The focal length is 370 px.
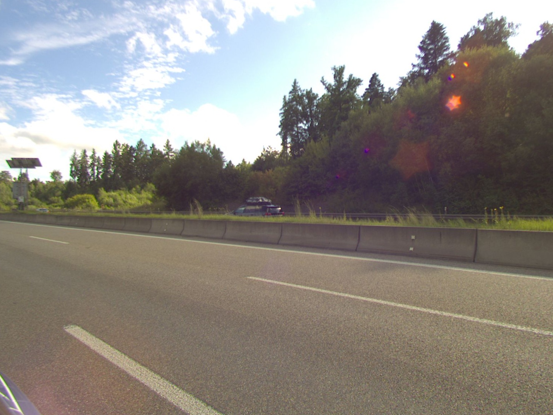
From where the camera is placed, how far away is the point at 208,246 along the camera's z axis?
46.9 feet

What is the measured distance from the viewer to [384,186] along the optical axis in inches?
1378

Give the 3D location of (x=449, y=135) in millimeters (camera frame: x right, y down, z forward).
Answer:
(13694, -5544, 28546)

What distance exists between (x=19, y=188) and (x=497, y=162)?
5353 cm

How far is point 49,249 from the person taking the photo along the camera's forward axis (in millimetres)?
14440

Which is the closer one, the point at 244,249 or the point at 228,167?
the point at 244,249

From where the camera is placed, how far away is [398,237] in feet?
34.9

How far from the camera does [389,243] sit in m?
10.8

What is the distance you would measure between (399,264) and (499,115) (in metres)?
23.9

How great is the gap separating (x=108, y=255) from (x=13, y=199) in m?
45.4

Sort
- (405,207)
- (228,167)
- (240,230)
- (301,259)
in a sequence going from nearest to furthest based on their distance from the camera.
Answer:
(301,259), (240,230), (405,207), (228,167)

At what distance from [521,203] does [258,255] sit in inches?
956

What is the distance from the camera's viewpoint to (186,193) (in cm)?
6259

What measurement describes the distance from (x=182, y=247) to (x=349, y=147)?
31.4 meters

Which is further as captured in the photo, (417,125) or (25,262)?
(417,125)

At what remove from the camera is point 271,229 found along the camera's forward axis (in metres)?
14.5

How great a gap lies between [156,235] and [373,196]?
25.5m

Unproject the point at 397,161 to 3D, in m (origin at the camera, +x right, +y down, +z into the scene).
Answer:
(10.90, -4.04, 32.82)

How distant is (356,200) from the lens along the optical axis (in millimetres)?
39121

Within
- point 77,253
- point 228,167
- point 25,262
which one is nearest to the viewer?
point 25,262

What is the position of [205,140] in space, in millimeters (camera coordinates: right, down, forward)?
(-11486, -10526, 61171)

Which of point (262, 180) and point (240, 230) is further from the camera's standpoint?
point (262, 180)

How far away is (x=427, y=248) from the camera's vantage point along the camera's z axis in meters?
9.94
